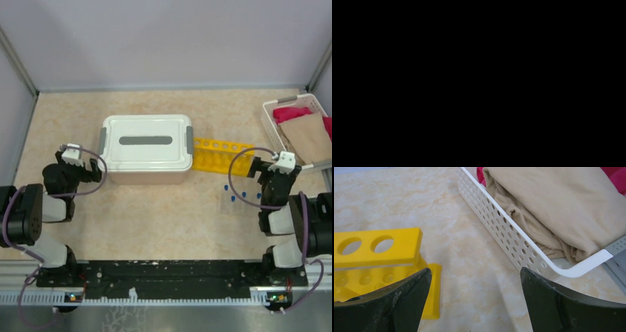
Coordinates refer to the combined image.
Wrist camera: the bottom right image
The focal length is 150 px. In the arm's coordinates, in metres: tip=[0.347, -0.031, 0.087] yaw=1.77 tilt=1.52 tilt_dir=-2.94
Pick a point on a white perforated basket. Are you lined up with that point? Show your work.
White perforated basket: at (506, 232)
Where the gripper would land if lowered straight down: (477, 297)
Offset right in the picture ≈ 0.039 m
Offset up in the picture ≈ 0.069 m
Picture right, in the arm's axes = (cos(yaw), sin(yaw)) = (cos(1.77), sin(1.77)) = (-0.198, 0.980)
Picture up, in the arm's axes = (-sin(yaw), cos(yaw)) = (-0.980, -0.198)
Move = offset right × picture right + offset up × picture up = 0.039 × (-0.198, 0.980) + 0.069 × (-0.980, -0.198) = (-0.075, 0.025) m
Target = tip + move = (0.347, -0.031) + (-0.075, 0.025) = (0.272, -0.006) m
Distance to move = √((-0.075)² + 0.025²) = 0.079 m
Lined up (within 0.02 m)? 0.079 ≥ 0.02, so no
